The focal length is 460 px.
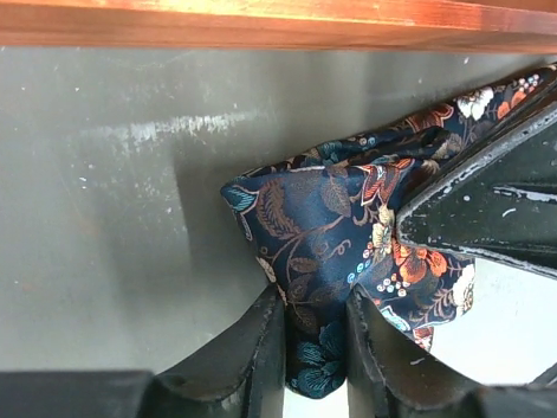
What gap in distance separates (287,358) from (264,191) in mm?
46

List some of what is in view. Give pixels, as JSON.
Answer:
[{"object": "floral tie", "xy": [323, 229]}]

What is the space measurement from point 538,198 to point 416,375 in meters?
0.08

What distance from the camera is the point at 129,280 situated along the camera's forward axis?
134 mm

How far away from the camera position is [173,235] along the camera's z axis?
13.8 centimetres

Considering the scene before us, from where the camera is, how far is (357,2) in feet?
0.34

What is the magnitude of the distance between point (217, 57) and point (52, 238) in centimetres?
6.7

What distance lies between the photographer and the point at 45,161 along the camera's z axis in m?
0.12

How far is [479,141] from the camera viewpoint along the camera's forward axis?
0.14 meters

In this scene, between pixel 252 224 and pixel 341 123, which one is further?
pixel 341 123

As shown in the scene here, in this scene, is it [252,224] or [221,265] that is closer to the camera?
[252,224]

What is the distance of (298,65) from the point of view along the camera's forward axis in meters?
0.15

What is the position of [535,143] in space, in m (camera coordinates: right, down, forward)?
(0.068, -0.017, 0.119)

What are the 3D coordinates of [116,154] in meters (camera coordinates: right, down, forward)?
(-0.043, -0.014, 0.127)

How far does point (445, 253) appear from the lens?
0.528 ft

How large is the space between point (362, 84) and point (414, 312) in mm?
83

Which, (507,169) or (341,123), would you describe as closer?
(507,169)

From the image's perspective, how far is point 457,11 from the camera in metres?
0.12
